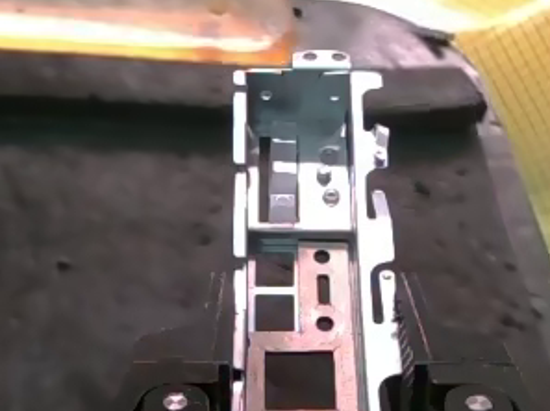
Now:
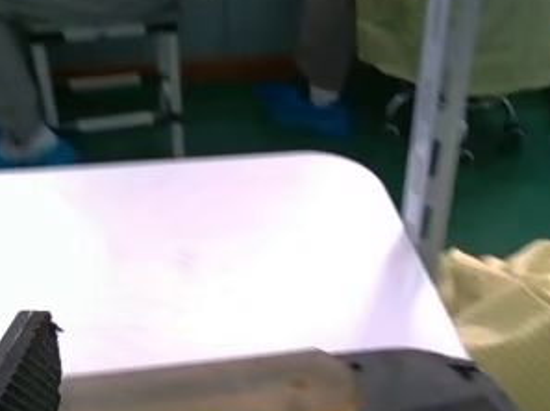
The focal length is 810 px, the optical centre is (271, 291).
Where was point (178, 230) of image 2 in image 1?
out of view
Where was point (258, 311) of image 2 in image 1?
out of view
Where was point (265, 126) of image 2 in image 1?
out of view
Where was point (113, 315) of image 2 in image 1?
out of view
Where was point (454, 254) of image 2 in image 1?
out of view
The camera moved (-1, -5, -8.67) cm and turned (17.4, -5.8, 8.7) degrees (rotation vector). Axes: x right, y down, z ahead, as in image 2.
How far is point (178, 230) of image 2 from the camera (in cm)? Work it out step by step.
Same point in image 1: out of view, so can't triangulate
Depth by eye ≈ 50.4 cm
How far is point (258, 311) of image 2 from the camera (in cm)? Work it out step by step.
Same point in image 1: out of view, so can't triangulate
Depth by eye ≈ 45.0 cm
